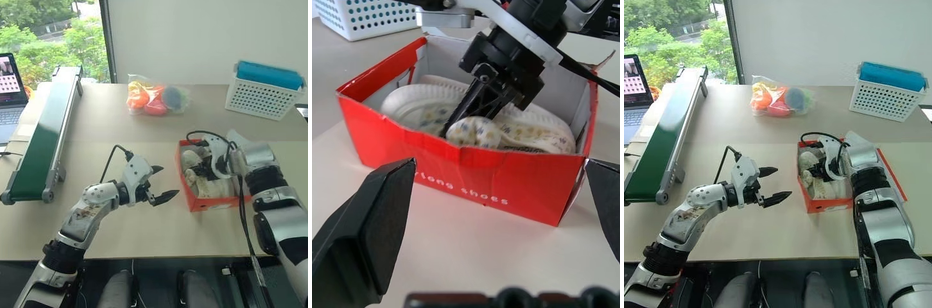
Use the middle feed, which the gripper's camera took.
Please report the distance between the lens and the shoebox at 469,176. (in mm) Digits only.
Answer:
185
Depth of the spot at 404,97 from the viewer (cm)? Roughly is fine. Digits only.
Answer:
22
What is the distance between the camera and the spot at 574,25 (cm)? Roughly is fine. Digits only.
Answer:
16
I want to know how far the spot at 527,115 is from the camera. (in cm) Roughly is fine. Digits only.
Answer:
21
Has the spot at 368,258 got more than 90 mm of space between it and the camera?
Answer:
no
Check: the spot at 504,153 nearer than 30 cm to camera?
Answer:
yes
